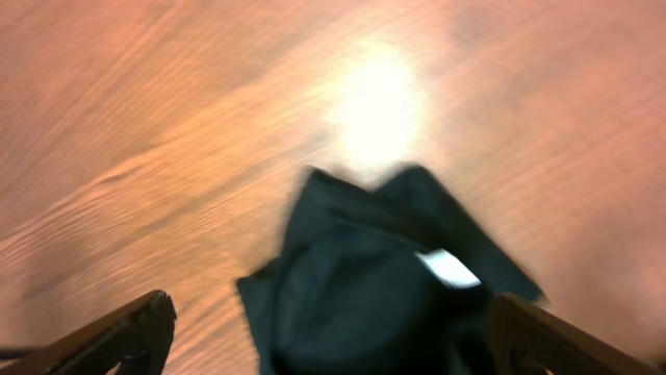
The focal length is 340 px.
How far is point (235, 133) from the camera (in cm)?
33.0
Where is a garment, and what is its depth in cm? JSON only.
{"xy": [352, 311], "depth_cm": 31.4}
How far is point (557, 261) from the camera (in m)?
0.28
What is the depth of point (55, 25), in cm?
36.4
